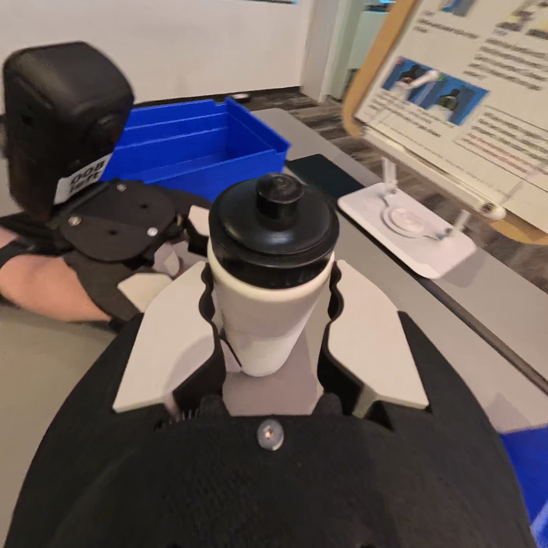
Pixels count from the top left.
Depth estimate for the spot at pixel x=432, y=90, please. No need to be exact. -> 11 inches
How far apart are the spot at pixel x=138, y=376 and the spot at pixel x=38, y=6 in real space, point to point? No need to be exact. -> 113 inches
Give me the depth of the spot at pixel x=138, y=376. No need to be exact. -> 3 inches
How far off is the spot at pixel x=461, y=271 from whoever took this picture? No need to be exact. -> 15 inches
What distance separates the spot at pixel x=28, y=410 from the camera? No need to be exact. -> 9 inches
